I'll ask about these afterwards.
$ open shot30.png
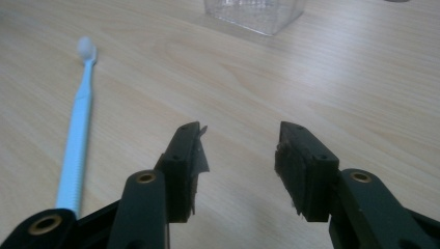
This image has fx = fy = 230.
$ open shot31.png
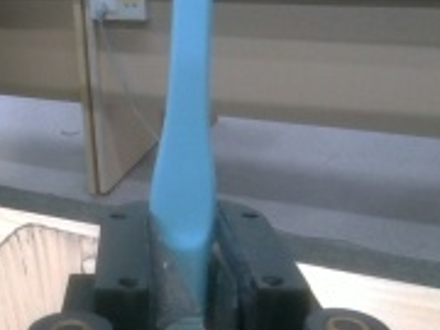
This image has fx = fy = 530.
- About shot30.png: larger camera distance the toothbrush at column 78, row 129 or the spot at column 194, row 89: spot at column 194, row 89
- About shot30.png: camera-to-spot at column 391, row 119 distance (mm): 166
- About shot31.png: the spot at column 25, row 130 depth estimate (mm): 2331
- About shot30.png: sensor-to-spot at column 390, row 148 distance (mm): 151
